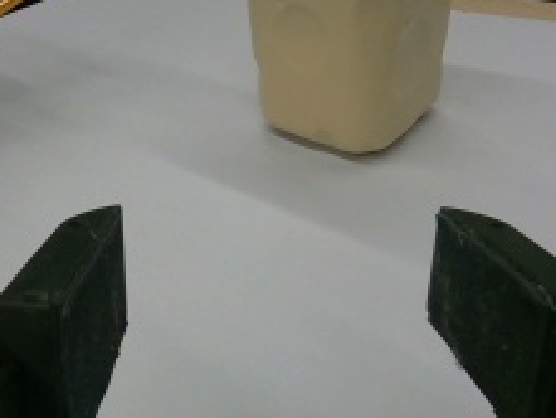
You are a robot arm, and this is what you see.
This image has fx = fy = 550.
Depth of the spot at x=159, y=192 from the viewer, in inches? A rough figure will do. Use a full sentence.
Answer:
Judging by eye, the spot at x=159, y=192 is 11 in from the camera.
Quick one: the spot at x=99, y=278 nearer the lens than the spot at x=378, y=21? True or false?
Answer:
True
Which of these two is further from the camera: the spot at x=431, y=117, the spot at x=177, y=328? Use a full sentence.
Answer:
Ranking the spot at x=431, y=117 and the spot at x=177, y=328 by depth, the farther comes out as the spot at x=431, y=117.
Where along the depth axis is the spot at x=552, y=122, counting from the camera, in inches? A rough figure will do. Use a full sentence.
Answer:
The image puts the spot at x=552, y=122 at a depth of 12 in.
How far away from the viewer does the spot at x=333, y=313 sit, in inches? A rough figure will do. Tell me briefly.
Answer:
The scene depth at the spot at x=333, y=313 is 8 in.
